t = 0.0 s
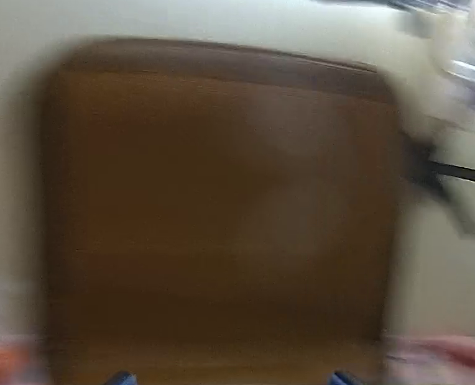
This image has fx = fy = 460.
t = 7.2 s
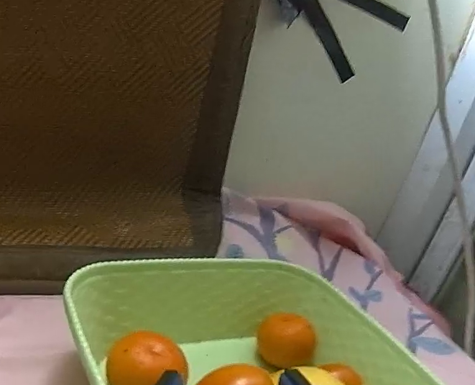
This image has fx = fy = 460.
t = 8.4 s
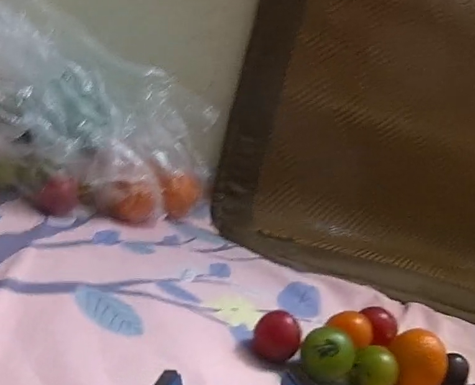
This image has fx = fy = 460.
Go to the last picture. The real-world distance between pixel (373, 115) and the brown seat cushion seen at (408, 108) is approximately 35 millimeters.
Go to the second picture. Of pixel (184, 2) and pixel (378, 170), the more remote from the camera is pixel (378, 170).
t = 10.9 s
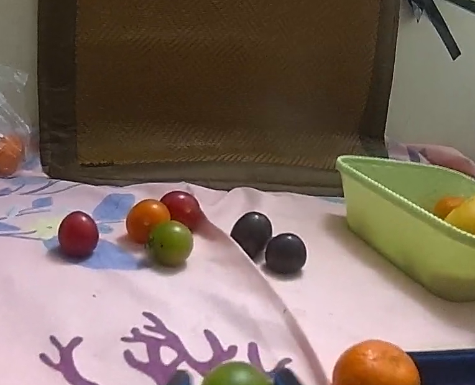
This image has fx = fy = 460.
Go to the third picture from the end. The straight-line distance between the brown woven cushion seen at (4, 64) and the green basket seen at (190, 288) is 201 millimeters.
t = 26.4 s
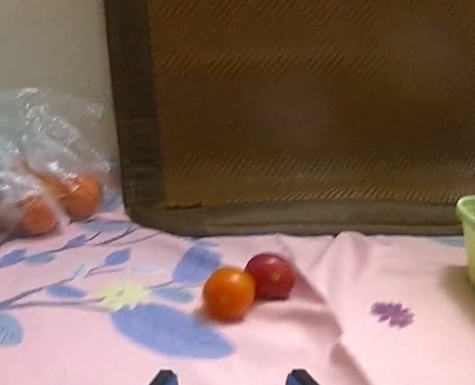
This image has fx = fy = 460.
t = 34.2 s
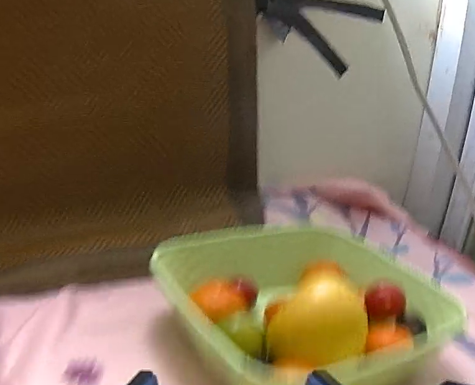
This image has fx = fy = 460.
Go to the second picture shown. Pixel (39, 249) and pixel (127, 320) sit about 102 millimeters from each other.
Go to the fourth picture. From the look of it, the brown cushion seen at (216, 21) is 447 millimeters from the camera.
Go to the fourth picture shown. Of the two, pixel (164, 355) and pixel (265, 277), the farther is pixel (265, 277).
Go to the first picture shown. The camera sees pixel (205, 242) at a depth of 436 millimeters.
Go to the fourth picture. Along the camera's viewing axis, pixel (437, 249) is 283 millimeters out.
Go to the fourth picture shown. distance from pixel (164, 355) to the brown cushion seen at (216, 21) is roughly 351 millimeters
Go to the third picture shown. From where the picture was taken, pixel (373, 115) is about 406 millimeters away.
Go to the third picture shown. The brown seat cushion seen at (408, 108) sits 403 millimeters from the camera.
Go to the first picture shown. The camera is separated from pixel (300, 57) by 443 millimeters.
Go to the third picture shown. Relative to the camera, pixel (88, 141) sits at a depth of 310 millimeters.
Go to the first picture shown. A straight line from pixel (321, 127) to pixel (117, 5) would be 227 millimeters long.
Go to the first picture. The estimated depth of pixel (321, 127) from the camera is 449 millimeters.
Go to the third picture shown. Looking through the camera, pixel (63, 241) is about 276 millimeters away.
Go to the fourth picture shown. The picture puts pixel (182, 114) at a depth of 471 millimeters.
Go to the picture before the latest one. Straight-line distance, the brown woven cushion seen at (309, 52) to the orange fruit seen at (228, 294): 244 millimeters.
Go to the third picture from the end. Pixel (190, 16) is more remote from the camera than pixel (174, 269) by 166 millimeters.
